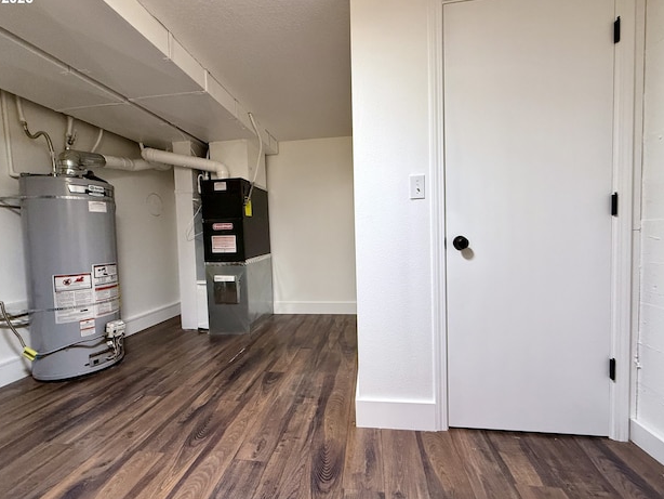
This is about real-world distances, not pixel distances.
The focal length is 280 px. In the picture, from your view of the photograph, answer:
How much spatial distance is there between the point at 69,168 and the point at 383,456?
2728mm

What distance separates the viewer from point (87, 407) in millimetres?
1655

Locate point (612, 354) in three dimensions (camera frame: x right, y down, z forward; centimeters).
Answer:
(127, 48, 128)

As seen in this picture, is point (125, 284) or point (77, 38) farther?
point (125, 284)

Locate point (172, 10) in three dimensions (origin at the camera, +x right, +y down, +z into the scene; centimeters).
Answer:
(-84, -126, 147)

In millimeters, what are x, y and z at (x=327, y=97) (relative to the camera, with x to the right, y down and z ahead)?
(-43, -1338, 2480)

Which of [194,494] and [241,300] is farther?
[241,300]

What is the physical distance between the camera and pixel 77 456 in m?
1.27

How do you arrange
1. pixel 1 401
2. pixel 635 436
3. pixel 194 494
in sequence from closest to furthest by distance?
pixel 194 494
pixel 635 436
pixel 1 401

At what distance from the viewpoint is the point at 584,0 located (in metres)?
1.22

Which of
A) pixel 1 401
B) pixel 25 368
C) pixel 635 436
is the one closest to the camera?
pixel 635 436

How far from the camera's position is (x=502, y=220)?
1.33m

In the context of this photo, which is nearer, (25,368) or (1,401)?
(1,401)

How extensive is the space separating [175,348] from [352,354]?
1.61 m

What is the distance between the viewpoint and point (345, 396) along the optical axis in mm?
1692

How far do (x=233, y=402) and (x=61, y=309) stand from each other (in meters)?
1.40

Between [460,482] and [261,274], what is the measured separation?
2.65 m

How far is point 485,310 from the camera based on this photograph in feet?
4.45

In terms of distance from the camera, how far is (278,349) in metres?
2.47

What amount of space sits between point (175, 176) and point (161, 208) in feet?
2.04

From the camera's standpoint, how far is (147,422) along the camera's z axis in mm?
1493

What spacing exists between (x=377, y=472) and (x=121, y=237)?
314 centimetres

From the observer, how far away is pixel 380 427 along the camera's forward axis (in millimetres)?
1409
